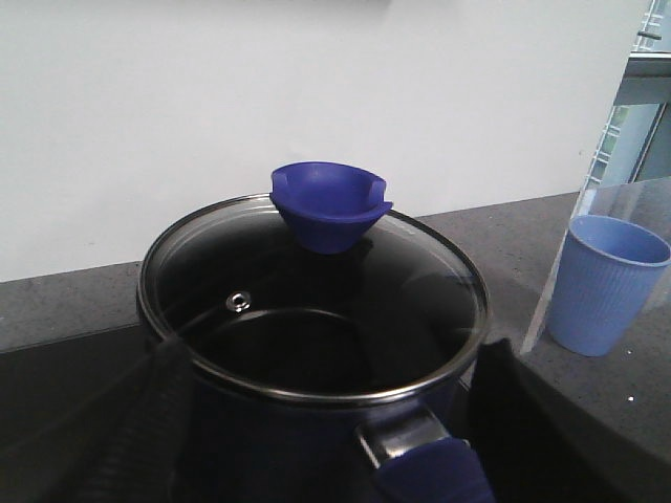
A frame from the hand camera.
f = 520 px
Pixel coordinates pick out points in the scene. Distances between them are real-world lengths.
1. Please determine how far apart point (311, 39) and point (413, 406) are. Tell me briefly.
~370 mm
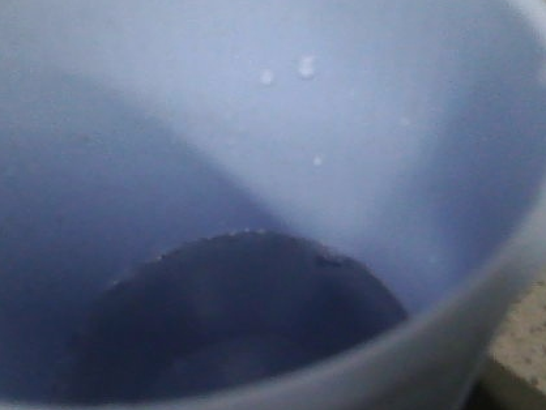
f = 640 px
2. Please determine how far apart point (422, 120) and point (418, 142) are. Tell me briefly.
~4 mm
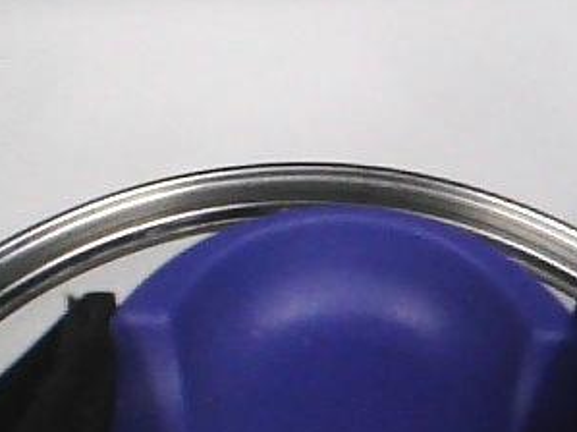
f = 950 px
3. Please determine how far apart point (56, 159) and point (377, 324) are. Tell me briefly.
~340 mm
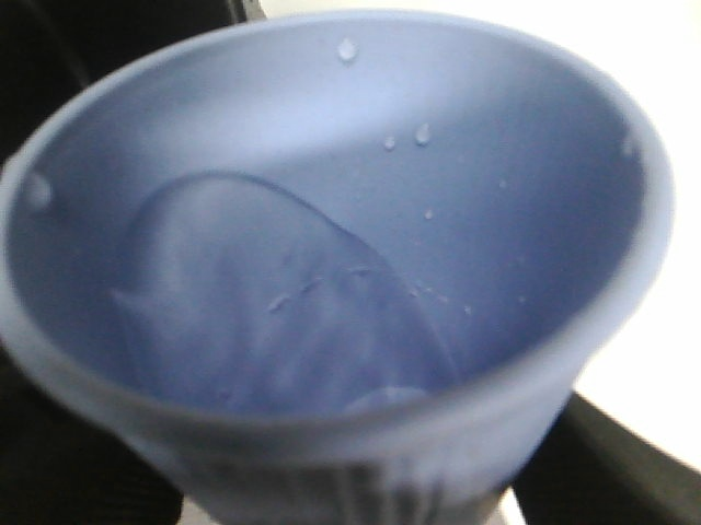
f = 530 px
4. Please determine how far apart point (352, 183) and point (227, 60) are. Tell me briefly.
~38 mm
